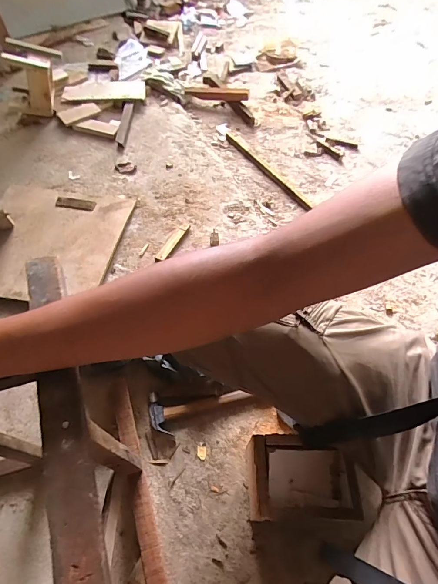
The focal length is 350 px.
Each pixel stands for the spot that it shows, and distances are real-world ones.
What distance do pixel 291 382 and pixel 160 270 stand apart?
0.247 m

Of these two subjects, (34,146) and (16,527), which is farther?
(34,146)

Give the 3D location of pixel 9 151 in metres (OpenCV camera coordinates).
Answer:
(-0.651, -0.432, 1.072)

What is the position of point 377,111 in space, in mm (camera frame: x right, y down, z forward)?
(565, -642, 1338)

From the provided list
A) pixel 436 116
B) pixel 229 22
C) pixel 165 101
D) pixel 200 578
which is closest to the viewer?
pixel 200 578

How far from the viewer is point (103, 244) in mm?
881

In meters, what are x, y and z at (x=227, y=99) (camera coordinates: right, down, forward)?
(0.025, -0.682, 1.296)

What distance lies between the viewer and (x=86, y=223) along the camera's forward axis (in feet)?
3.019

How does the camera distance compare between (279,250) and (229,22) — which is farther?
(229,22)

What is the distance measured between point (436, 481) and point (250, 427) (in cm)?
37.1

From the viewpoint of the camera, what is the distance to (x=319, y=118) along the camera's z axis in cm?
129.6

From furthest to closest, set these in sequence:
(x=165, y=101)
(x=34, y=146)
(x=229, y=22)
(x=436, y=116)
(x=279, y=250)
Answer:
1. (x=229, y=22)
2. (x=436, y=116)
3. (x=165, y=101)
4. (x=34, y=146)
5. (x=279, y=250)

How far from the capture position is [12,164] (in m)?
1.037

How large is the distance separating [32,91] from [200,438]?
1.195 meters

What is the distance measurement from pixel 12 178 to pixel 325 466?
1084 mm

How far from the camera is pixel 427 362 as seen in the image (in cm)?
41.4

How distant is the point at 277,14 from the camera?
1.663 metres

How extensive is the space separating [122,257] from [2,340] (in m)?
0.641

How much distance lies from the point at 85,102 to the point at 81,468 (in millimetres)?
1233

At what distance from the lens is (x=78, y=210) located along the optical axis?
0.940 metres

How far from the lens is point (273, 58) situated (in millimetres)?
1485

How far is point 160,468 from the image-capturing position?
24.12 inches
